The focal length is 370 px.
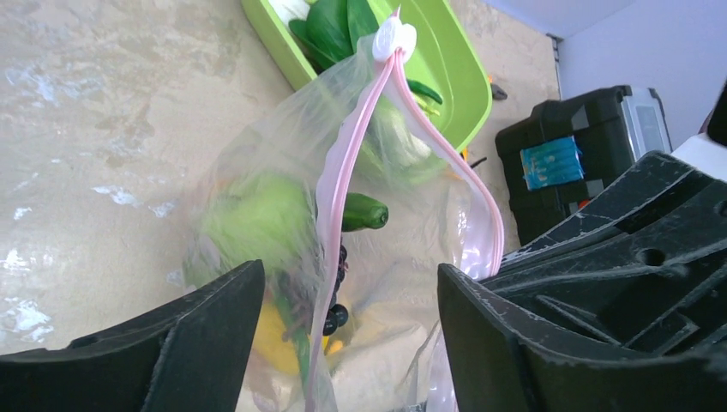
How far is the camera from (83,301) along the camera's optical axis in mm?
325

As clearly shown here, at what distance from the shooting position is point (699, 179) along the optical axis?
0.511ft

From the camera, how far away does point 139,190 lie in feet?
1.188

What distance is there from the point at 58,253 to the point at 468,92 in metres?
0.548

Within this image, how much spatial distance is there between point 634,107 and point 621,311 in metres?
0.502

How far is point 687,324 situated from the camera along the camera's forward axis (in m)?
0.151

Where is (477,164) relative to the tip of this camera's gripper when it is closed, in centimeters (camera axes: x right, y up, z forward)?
(19.8, 9.9, 49.4)

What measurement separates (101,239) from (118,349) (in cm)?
34.3

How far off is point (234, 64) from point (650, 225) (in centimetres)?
43.3

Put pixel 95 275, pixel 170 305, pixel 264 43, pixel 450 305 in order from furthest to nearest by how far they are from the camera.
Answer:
pixel 264 43, pixel 95 275, pixel 450 305, pixel 170 305

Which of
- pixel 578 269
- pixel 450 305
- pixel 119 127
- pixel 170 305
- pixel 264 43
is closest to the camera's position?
pixel 170 305

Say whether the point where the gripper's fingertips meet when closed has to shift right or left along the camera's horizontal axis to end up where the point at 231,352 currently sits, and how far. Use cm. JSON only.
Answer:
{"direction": "left", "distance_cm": 3.4}

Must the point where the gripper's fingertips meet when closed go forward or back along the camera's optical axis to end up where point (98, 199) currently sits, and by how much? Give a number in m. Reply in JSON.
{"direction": "forward", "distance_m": 0.195}

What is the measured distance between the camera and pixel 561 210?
573 mm

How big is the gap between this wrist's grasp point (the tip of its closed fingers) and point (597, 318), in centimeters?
11.7

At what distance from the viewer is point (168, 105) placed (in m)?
0.390

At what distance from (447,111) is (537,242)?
469mm

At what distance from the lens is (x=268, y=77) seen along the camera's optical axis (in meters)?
0.457

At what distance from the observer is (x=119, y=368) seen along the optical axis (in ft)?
0.201

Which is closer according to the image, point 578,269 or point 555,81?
point 578,269

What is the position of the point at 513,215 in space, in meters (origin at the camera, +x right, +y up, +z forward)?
(0.264, -0.014, 0.672)

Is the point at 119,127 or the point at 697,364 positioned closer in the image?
the point at 697,364

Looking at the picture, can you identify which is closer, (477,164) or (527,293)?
(527,293)

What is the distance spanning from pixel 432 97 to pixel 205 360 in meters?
0.543

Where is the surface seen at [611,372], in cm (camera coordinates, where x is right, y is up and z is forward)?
(3.0, -2.0, 4.5)

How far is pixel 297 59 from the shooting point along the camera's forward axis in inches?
15.47

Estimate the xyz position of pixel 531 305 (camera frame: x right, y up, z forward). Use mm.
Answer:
(69, -41, 155)
